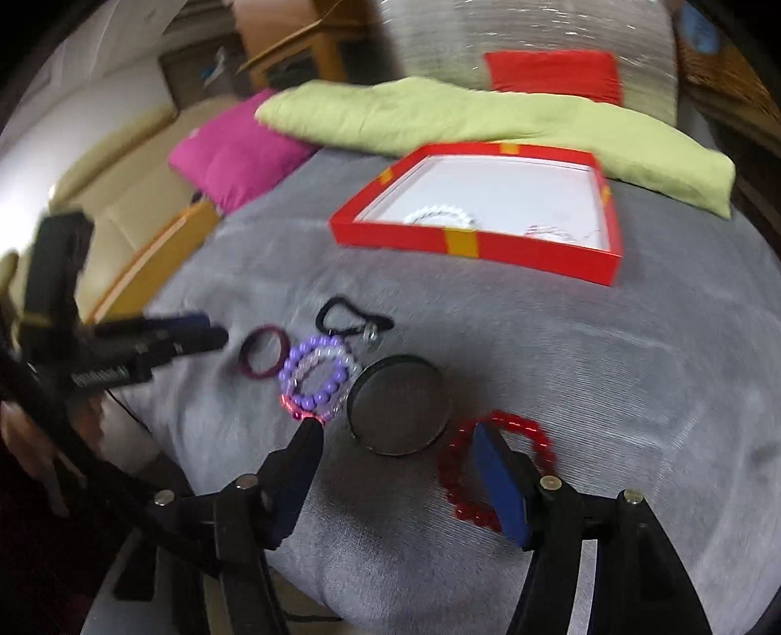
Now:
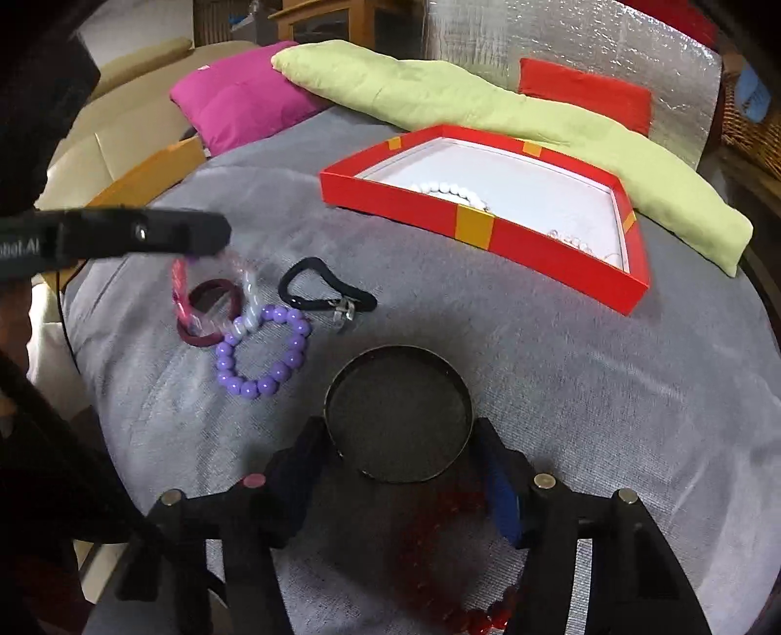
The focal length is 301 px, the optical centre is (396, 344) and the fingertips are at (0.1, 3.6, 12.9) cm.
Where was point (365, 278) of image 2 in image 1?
[383, 303]
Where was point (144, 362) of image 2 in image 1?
[213, 401]
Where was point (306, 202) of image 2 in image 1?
[322, 247]
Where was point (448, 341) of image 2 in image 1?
[453, 340]
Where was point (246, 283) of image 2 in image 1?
[288, 325]
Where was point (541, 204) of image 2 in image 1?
[524, 200]
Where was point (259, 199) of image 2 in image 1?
[281, 250]
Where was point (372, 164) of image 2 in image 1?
[370, 201]
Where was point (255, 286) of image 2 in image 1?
[296, 326]
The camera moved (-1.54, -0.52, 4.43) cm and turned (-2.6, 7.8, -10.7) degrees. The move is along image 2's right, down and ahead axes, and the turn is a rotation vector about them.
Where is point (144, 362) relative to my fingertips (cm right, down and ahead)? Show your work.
In image 1: (213, 401)
Lens distortion: large, but it mostly cancels out here
Without the rotation = (213, 401) rotated by (2.6, -7.8, 10.7) degrees = (146, 350)
Shift in y = 350 - 362 = -12 px
Pixels from centre = 350 - 344 = 6 px
Depth = (focal length * move down - pixels from centre * move ahead) / shift = (301 * (-0.52) - 6 * 4.43) / (-12) = (-156.52 - 26.58) / (-12) = -183.1 / (-12) = 15.3 cm
Right of the camera: about -17.4 cm
Down from the camera: about 1.2 cm
Offset = (right, down, depth) - fingertips = (-17.4, 1.2, 15.3) - (0.1, 3.6, 12.9) = (-17.5, -2.4, 2.4) cm
Between the fingers? no
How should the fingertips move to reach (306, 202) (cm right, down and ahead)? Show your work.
In image 1: (322, 247)
Lens distortion: too large to triangulate
Depth: about 24.6 cm
Right of the camera: about -8.3 cm
Down from the camera: about -13.1 cm
Offset = (right, down, depth) - fingertips = (-8.3, -13.1, 24.6) - (0.1, 3.6, 12.9) = (-8.4, -16.7, 11.7) cm
Between the fingers? no
